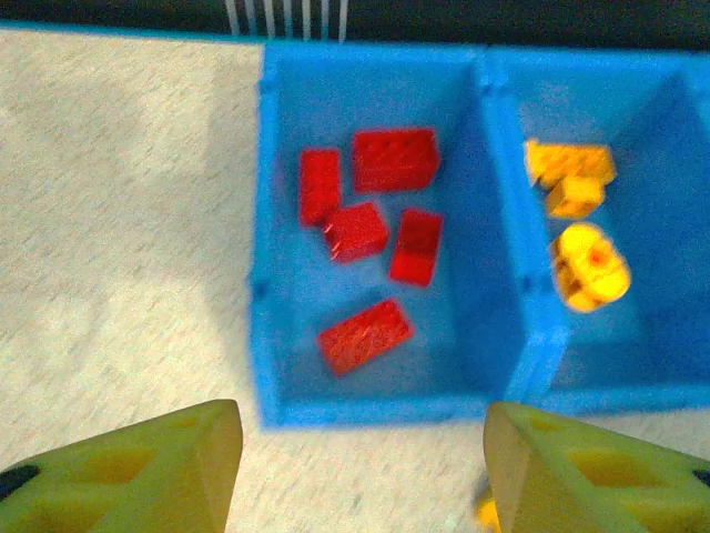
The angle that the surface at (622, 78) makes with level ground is 86°.
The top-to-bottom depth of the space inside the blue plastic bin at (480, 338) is 0.109 meters.
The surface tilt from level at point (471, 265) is 89°.
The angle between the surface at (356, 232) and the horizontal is 1°.
